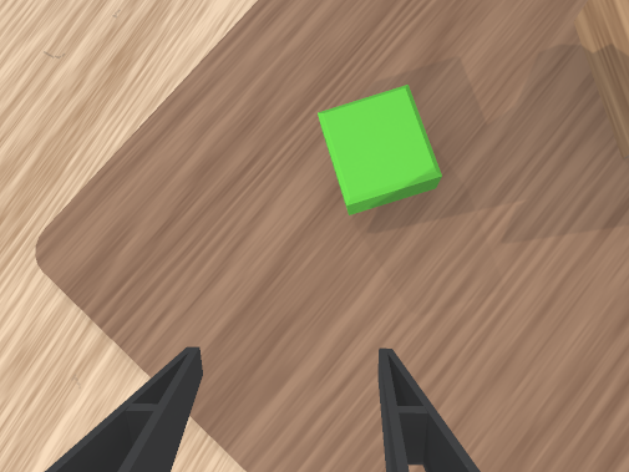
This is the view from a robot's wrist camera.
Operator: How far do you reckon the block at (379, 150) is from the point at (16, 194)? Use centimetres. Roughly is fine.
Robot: 11 centimetres
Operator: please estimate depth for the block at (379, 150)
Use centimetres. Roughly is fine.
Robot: 12 centimetres
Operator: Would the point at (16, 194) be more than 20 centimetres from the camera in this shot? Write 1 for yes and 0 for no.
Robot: 0
